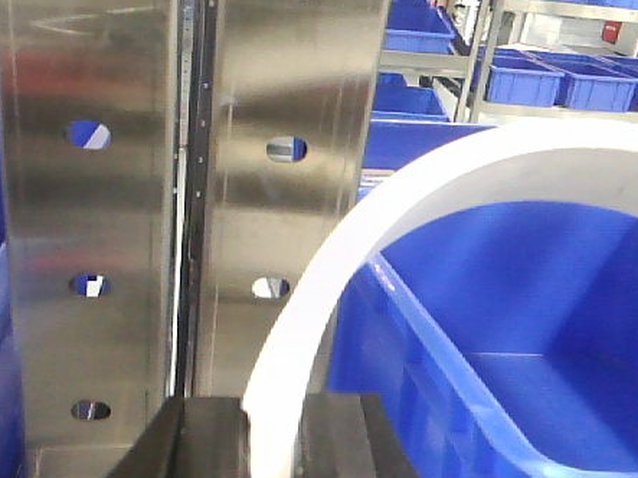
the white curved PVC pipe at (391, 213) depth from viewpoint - 144 millimetres
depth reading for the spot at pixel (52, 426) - 233 millimetres
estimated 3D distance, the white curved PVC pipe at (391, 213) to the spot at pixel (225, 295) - 125 millimetres
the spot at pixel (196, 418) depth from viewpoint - 105 millimetres
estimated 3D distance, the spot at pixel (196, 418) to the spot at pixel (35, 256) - 117 millimetres
